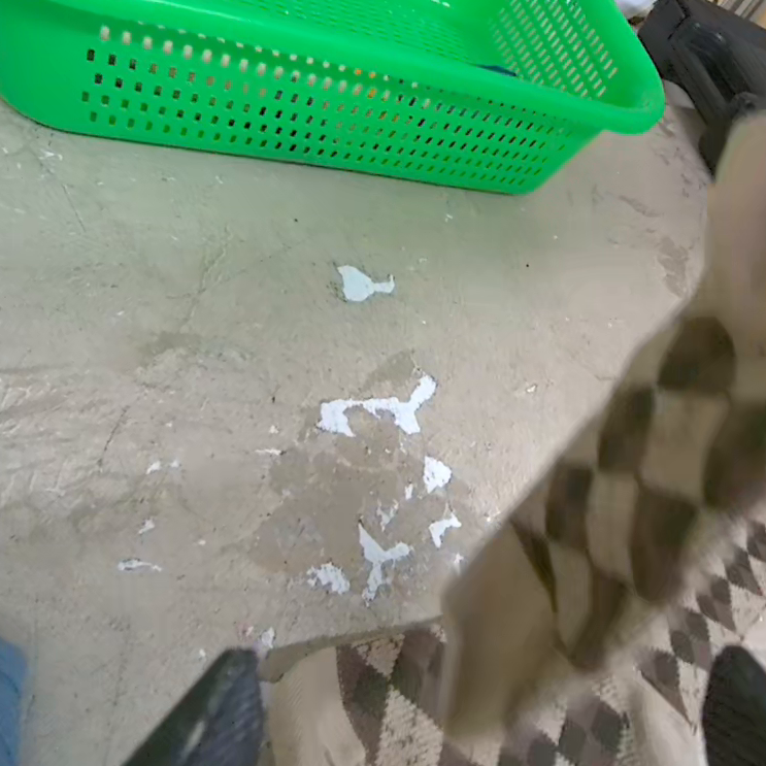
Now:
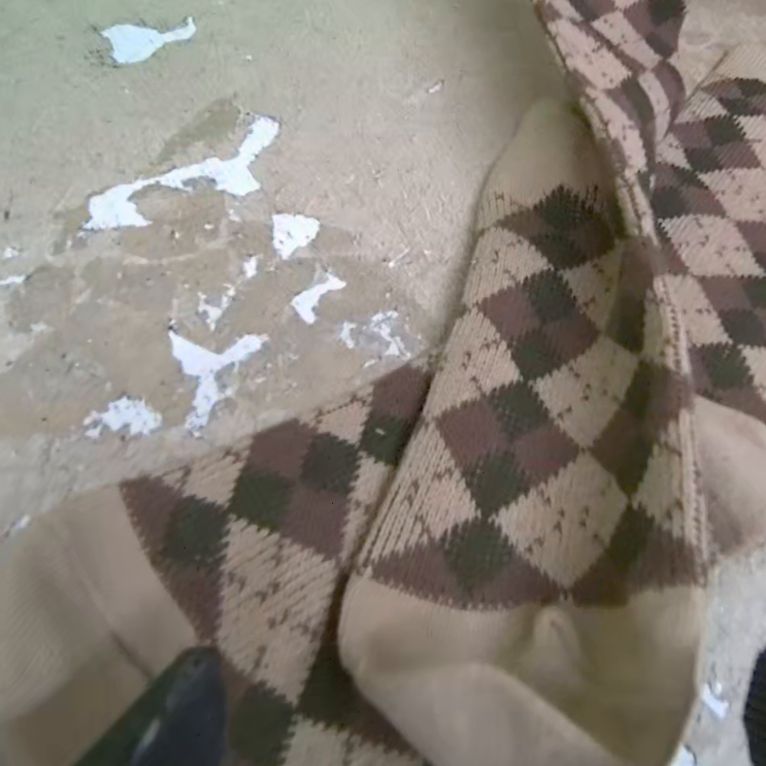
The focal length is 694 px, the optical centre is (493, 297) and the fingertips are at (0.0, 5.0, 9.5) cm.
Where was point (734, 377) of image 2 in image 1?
[670, 678]
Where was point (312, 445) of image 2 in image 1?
[437, 648]
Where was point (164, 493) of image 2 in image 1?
[357, 660]
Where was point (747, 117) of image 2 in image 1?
[721, 493]
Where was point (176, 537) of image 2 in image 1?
[360, 692]
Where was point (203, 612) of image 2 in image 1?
[370, 745]
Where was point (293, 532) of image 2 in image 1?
[422, 706]
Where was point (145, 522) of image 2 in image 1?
[345, 677]
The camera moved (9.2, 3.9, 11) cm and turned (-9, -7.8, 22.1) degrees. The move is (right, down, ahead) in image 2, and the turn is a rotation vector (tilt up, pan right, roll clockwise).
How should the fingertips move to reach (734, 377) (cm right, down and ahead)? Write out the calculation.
Same point in image 1: (670, 678)
Lens distortion: small, but non-square pixels can throw off triangulation
Depth ≈ 18.2 cm
Right of the camera = (x - centre x) · depth / focal length = (734 - 493) · 18.2 / 694 = 6.3 cm
Down from the camera = (y - centre y) · depth / focal length = (377 - 297) · 18.2 / 694 = 2.1 cm
Offset = (right, down, depth) - fingertips = (6.3, 2.1, 18.2) - (0.0, 5.0, 9.5) = (6.3, -2.9, 8.7) cm
Between the fingers? no
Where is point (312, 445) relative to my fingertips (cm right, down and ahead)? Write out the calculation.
Same point in image 1: (437, 648)
Lens distortion: small
Without the rotation = (437, 648) rotated by (9, 7.8, -22.1) degrees = (639, 503)
Shift in x = 639 - 312 = 327 px
Pixels from centre = 639 - 493 = 146 px
Depth = (focal length · move right - pixels from centre · move ahead) / shift = (694 · 9.2 - 146 · 11) / 327 = (6384.8 - 1606) / 327 = 4778.8 / 327 = 14.6 cm
Right of the camera ≈ -3.8 cm
Down from the camera ≈ 2.9 cm
Offset = (right, down, depth) - fingertips = (-3.8, 2.9, 14.6) - (0.0, 5.0, 9.5) = (-3.8, -2.1, 5.1) cm
Between the fingers? no
